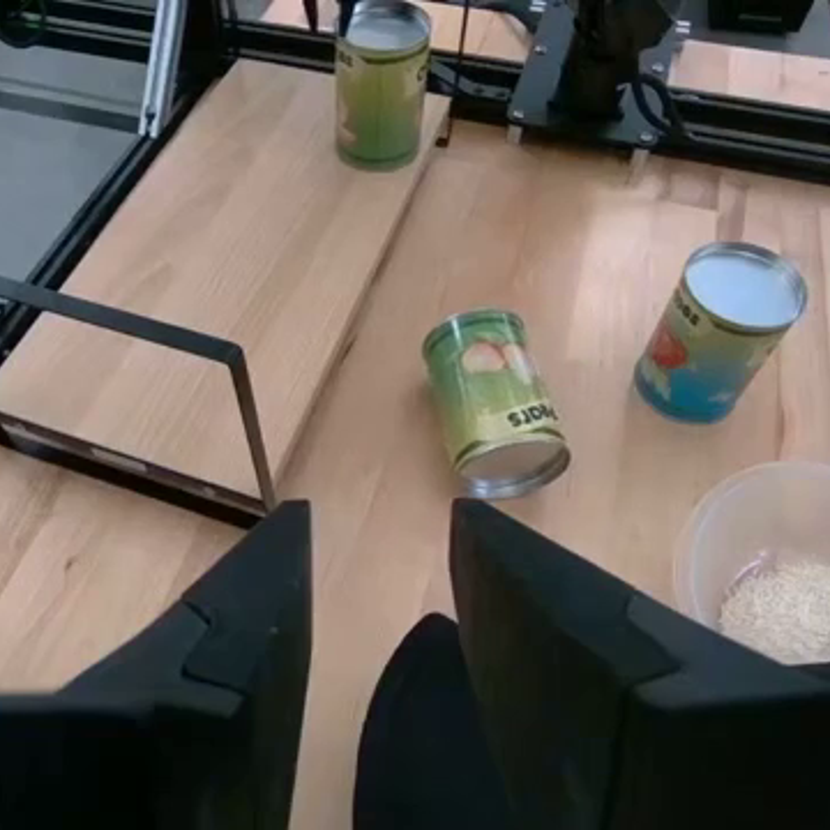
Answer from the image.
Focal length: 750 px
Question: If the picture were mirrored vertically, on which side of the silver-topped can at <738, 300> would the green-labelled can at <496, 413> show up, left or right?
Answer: Left.

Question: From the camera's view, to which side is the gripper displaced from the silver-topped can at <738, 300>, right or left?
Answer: Left.

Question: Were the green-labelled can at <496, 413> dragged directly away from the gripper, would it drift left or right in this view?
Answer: Right.

